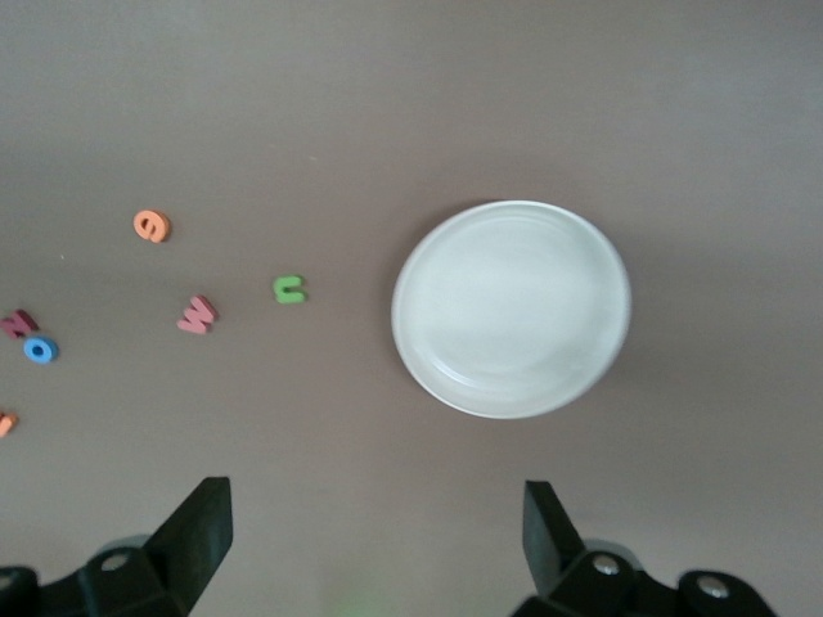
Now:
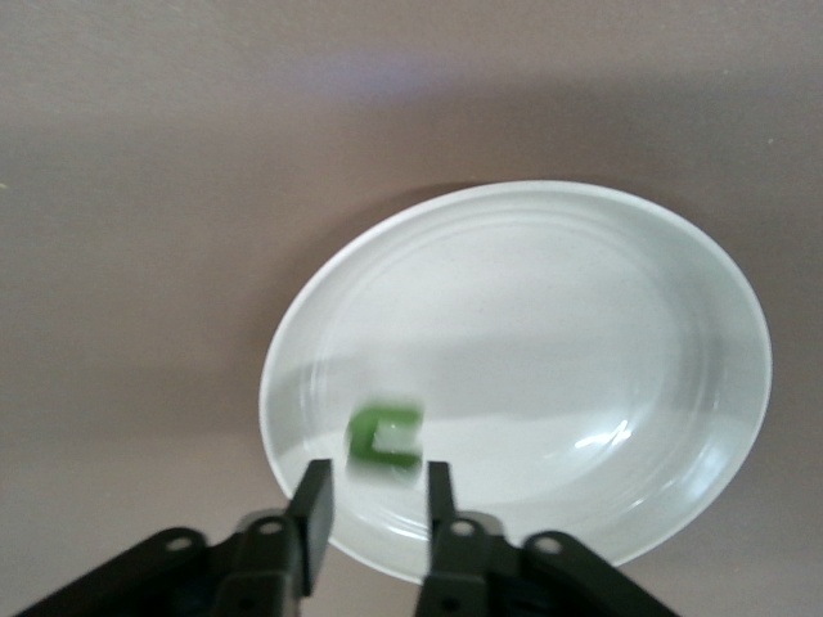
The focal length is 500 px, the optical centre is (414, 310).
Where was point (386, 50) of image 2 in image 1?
[492, 140]
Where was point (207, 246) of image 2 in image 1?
[392, 204]
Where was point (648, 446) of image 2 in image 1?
[571, 347]
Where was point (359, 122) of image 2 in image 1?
[474, 166]
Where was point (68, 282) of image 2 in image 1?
[321, 207]
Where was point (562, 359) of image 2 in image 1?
[538, 292]
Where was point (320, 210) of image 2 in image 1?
[447, 198]
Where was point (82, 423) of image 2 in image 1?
[293, 281]
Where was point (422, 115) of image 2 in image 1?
[500, 168]
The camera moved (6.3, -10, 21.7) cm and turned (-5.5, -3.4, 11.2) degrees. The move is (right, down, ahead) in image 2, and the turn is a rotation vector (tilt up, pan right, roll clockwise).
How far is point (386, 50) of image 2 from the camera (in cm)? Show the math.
Match in image 1: (492, 140)
Lens distortion: small
Without the rotation = (492, 140) rotated by (5.5, 3.4, -11.2) degrees = (485, 67)
Shift in x = 485 - 386 = 99 px
Pixels from centre = 485 - 414 = 71 px
Depth = (focal length * move right - pixels from centre * move ahead) / shift = (500 * 6.3 - 71 * 21.7) / 99 = (3150 - 1540.7) / 99 = 1609.3 / 99 = 16.3 cm
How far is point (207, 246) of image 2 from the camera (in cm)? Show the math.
Match in image 1: (392, 204)
Lens distortion: small
Without the rotation = (392, 204) rotated by (5.5, 3.4, -11.2) degrees = (396, 157)
Shift in x = 396 - 207 = 189 px
Pixels from centre = 396 - 414 = -18 px
Depth = (focal length * move right - pixels from centre * move ahead) / shift = (500 * 6.3 - (-18) * 21.7) / 189 = (3150 - (-390.6)) / 189 = 3540.6 / 189 = 18.7 cm
